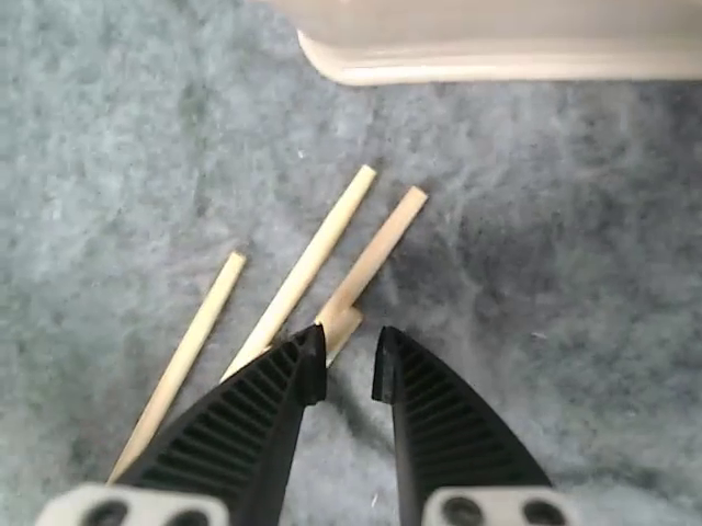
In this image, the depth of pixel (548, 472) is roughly 0.122 m.
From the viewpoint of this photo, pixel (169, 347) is 0.153 m away.
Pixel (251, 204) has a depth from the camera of 0.141 m.
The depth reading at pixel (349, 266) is 0.133 m.
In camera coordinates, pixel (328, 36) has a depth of 0.111 m.
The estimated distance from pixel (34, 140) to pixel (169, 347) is 0.085 m.
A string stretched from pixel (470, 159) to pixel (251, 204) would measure 0.062 m.
